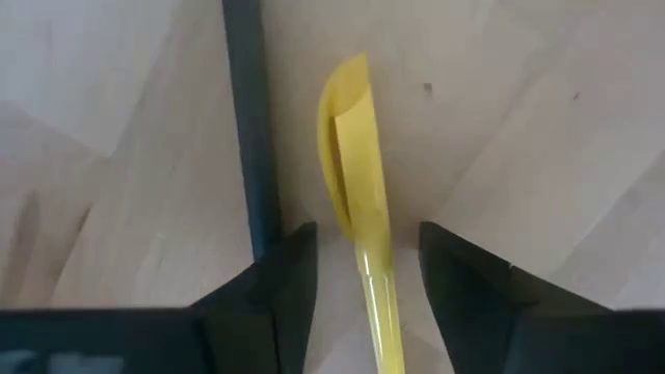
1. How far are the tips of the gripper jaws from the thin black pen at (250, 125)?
51 mm
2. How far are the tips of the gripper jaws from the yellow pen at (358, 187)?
24 mm
